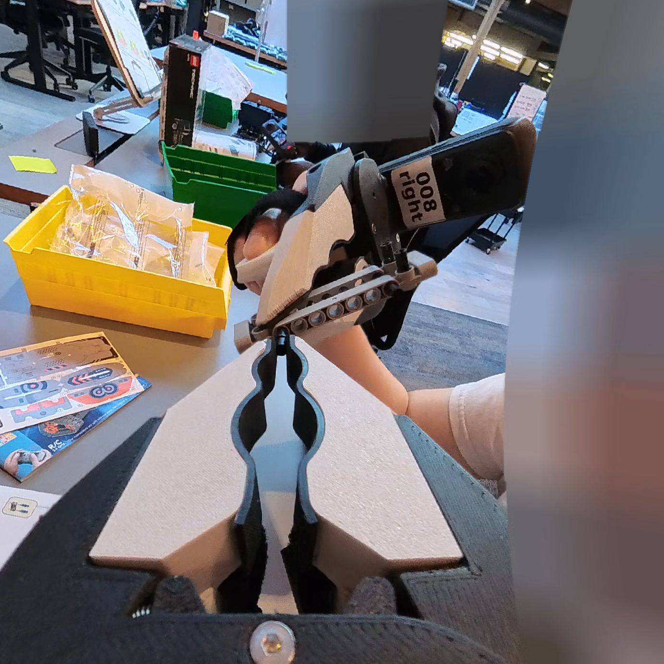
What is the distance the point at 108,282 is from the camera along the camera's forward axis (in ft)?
1.675

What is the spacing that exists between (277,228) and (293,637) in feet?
0.633

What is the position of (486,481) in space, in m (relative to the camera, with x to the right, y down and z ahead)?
(0.168, 0.168, 0.433)

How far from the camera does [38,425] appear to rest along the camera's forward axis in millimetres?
379

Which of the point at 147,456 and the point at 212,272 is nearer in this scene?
the point at 147,456

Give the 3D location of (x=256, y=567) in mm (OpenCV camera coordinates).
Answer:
(-75, 237, 355)

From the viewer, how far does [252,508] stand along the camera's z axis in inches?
2.78

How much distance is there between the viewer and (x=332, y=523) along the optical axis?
0.067 meters

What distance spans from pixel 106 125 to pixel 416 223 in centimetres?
124.8

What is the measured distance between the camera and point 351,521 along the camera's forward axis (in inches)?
2.65

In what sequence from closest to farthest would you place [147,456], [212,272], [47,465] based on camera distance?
[147,456] < [47,465] < [212,272]

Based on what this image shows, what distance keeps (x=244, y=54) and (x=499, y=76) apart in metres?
3.599

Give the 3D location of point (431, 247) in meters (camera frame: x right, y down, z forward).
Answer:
(0.296, -0.249, 1.280)

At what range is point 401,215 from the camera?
282 mm

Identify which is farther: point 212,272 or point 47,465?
point 212,272

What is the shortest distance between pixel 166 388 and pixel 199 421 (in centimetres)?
45.1

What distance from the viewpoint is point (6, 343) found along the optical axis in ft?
1.476

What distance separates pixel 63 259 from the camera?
47.9cm

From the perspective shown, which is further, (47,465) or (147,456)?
(47,465)

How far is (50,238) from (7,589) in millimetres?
670

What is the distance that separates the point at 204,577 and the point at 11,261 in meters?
0.729

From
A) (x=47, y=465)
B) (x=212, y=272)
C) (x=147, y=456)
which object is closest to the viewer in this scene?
(x=147, y=456)

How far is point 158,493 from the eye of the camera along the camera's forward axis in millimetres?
69
